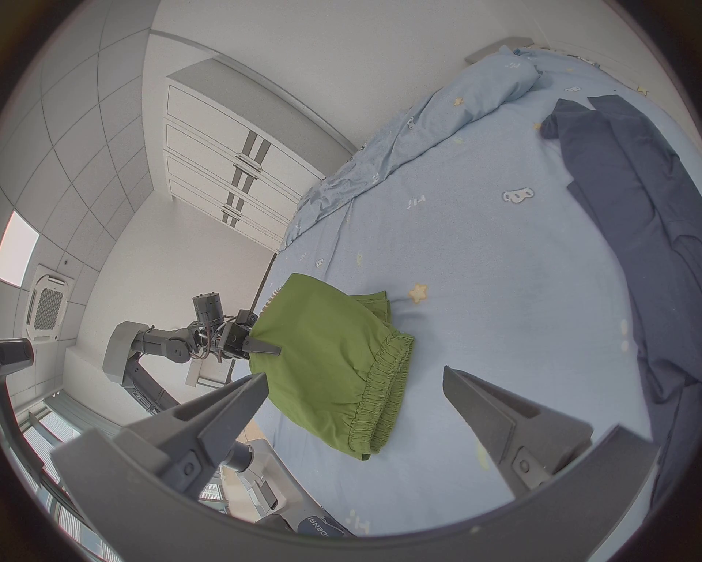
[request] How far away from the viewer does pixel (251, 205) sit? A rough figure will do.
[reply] Roughly 175 centimeters
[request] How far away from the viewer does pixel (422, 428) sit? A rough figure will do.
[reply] Roughly 20 centimeters
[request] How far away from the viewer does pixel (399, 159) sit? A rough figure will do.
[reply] Roughly 54 centimeters
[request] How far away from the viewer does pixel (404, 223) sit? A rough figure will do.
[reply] Roughly 42 centimeters
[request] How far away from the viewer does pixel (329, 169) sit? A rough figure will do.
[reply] Roughly 133 centimeters
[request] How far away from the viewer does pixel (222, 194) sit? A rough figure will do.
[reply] Roughly 164 centimeters
